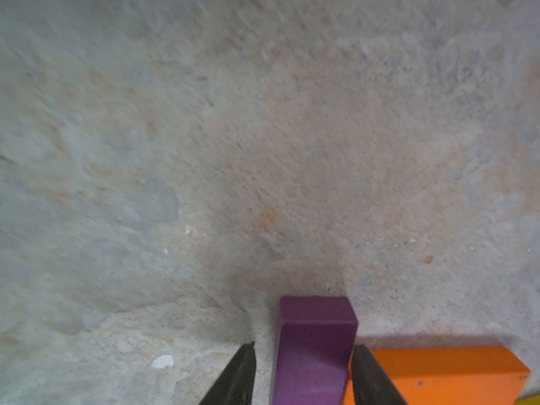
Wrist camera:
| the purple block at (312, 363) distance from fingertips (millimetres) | 11 |
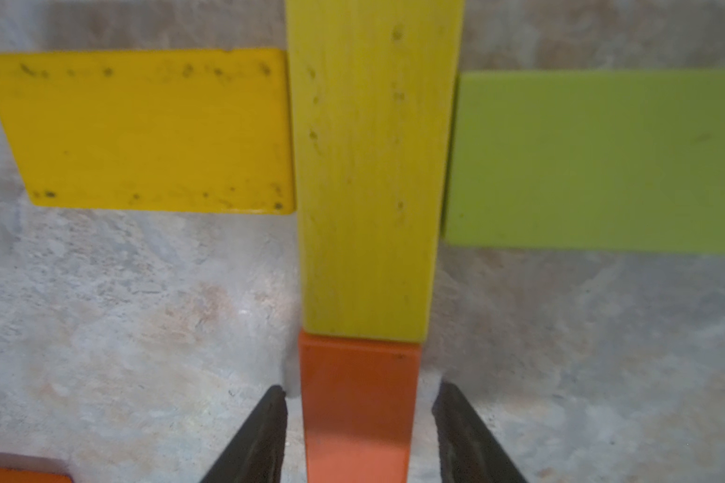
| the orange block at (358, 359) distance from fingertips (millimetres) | 31 |
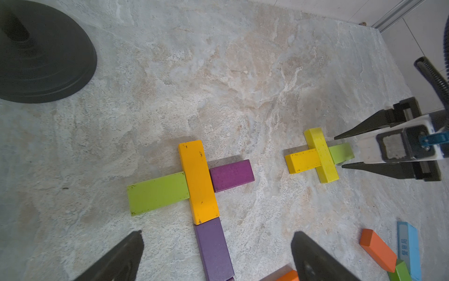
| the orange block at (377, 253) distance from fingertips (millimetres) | 312 |
